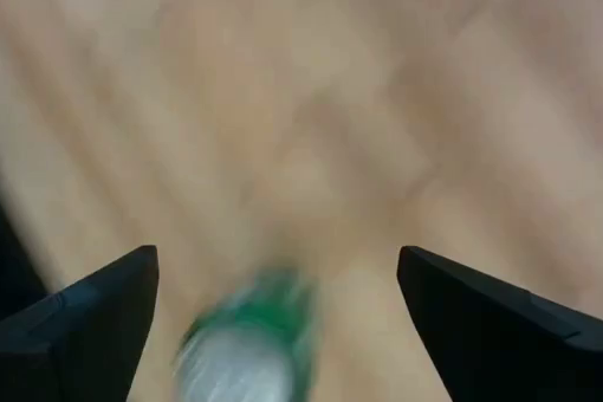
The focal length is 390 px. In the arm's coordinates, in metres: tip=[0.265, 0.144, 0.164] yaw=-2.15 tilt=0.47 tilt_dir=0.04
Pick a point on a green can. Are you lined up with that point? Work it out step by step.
Green can: pixel (245, 367)
Spot straight below the gripper: (336, 232)
Offset right in the picture ~ -0.028 m
Offset up in the picture ~ -0.052 m
Picture right, in the arm's axes = (cos(yaw), sin(yaw)) = (cos(-2.15), sin(-2.15)) = (-0.547, -0.837)
Picture up, in the arm's axes = (-sin(yaw), cos(yaw)) = (0.837, -0.547)
Move = offset right * picture right + offset up * picture up = -0.028 * (-0.547, -0.837) + (-0.052) * (0.837, -0.547) = (-0.028, 0.052) m
Goal = tip + move = (0.265, 0.144) + (-0.028, 0.052) = (0.237, 0.196) m
Distance to move = sqrt((-0.028)**2 + 0.052**2) = 0.059 m
Lined up (within 0.02 m)? 0.059 >= 0.02, so no
